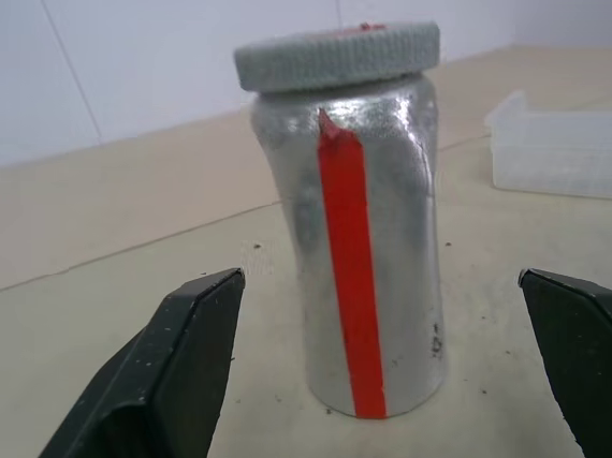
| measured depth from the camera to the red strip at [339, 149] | 3.6 inches |
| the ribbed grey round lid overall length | 1.7 inches |
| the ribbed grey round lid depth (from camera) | 3.3 inches |
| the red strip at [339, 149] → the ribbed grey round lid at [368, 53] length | 0.8 inches |
